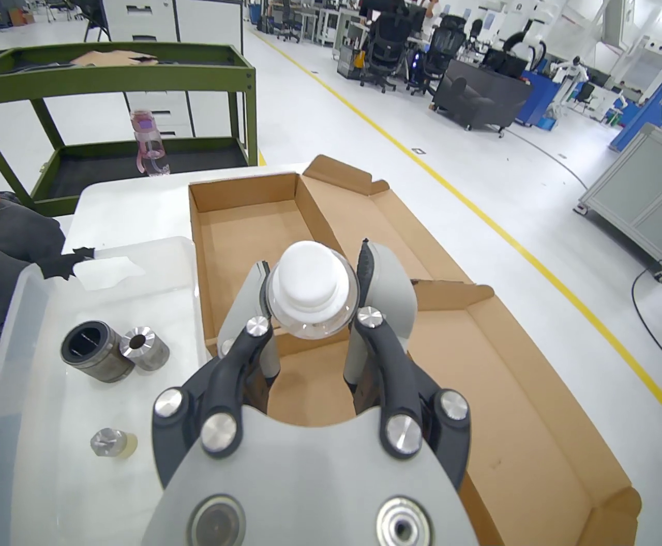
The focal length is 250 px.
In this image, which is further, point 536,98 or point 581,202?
point 536,98

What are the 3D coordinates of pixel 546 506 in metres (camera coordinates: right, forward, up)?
(0.243, 0.227, -0.265)

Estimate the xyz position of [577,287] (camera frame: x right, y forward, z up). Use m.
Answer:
(1.579, 1.413, -0.155)

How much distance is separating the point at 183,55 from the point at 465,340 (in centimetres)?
111.6

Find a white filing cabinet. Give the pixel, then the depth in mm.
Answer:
(171,21), 1313 mm

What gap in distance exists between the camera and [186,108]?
1691 millimetres

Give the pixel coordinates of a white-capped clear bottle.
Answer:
[311, 290]

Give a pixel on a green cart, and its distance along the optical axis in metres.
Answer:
(155,72), 0.534 metres

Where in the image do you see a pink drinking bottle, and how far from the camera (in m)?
[148, 143], 0.786 m

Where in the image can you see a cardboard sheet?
[114,56]

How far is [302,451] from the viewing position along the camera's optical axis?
5.5 cm

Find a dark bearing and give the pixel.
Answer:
(93,352)

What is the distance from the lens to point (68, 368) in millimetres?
295

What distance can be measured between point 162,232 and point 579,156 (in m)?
5.253

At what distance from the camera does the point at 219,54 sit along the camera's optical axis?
798mm

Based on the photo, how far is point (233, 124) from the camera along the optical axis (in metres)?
1.009

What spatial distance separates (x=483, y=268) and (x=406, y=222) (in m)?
1.100

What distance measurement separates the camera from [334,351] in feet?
1.154

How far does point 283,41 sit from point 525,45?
4.764 meters

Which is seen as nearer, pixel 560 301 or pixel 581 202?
pixel 560 301

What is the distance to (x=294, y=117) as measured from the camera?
241.7cm

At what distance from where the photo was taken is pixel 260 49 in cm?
436.6

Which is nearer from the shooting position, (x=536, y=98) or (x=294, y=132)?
(x=294, y=132)
